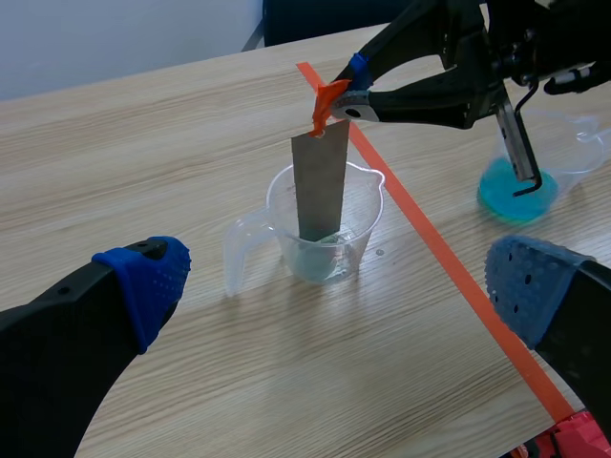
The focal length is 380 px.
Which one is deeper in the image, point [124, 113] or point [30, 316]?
point [124, 113]
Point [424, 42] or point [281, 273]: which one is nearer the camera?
point [424, 42]
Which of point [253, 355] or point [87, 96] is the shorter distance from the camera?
point [253, 355]
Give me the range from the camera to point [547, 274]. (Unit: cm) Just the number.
8.6
